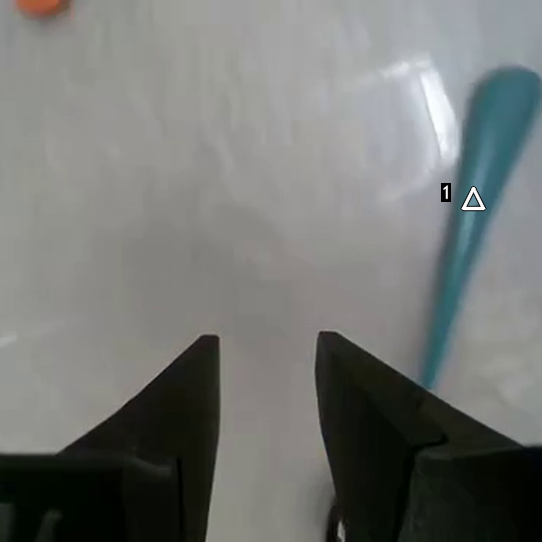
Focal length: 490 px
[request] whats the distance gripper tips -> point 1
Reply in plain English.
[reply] Point 1 is located 8.7 cm from the end effector's fingertips.
